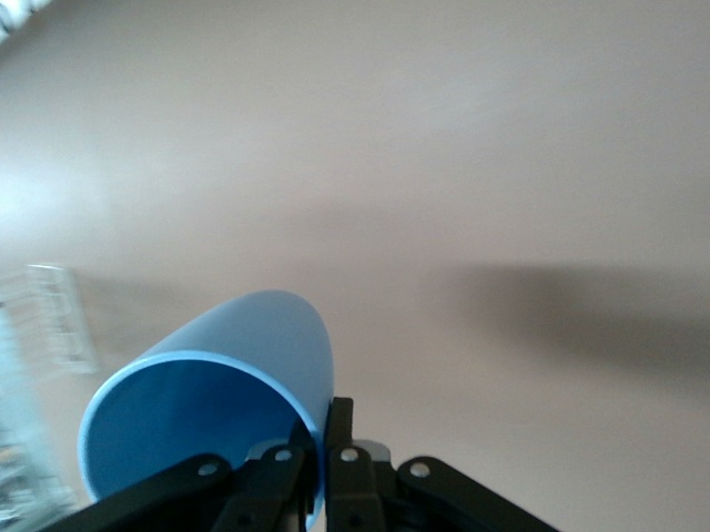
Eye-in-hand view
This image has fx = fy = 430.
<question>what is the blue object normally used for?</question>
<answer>It's normally used for holding drinks.</answer>
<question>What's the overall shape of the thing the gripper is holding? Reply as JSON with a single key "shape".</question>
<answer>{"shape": "tapered cylinder"}</answer>
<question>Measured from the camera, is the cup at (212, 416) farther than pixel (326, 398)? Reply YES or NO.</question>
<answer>YES</answer>
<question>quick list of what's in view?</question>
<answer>cup, black gripper, pale surface, blurry clear items</answer>
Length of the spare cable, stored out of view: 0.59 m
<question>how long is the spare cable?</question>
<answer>The spare cable is 0.59 m long.</answer>
